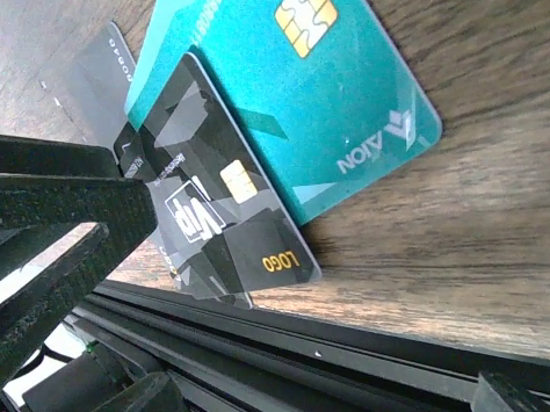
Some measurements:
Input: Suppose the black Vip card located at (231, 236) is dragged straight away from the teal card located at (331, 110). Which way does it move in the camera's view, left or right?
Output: left
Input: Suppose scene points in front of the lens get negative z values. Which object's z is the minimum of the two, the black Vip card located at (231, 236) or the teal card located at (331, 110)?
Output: the black Vip card
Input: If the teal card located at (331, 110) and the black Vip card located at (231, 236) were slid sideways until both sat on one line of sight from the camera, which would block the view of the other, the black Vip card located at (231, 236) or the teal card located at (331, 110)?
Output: the teal card
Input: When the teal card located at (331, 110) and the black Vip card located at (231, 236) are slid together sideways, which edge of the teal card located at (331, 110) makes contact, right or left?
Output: left
